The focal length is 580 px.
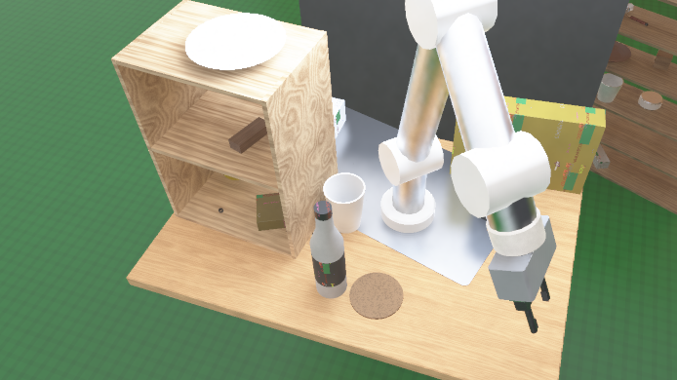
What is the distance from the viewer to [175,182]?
1.22 meters

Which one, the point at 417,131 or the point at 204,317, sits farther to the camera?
the point at 204,317

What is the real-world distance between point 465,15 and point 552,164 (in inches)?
21.77

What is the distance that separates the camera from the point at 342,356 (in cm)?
195.7

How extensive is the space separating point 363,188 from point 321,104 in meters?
0.19

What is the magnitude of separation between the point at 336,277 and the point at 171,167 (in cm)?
41.2

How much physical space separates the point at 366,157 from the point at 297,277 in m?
0.36

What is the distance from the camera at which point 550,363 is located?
98.8 centimetres

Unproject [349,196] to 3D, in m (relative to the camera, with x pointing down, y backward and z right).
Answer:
(0.013, -1.213, 0.024)

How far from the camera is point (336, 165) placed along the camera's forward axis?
1.23 meters

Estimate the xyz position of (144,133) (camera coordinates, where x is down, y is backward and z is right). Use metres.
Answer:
(-0.103, -1.090, -0.356)

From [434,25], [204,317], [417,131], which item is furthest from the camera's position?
[204,317]

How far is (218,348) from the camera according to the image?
6.582ft

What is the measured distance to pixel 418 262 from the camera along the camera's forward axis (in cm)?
114.8

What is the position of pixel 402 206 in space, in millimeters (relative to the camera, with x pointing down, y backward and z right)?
(33, -1174, 130)

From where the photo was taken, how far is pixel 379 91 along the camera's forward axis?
1.80 metres

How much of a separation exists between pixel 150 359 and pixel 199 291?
1.01 meters

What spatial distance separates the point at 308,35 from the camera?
0.99 m

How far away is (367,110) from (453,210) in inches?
28.46

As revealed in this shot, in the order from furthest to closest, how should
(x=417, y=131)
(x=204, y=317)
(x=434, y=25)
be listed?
(x=204, y=317), (x=417, y=131), (x=434, y=25)

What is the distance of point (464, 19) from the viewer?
763 millimetres

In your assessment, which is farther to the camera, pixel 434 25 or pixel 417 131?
pixel 417 131
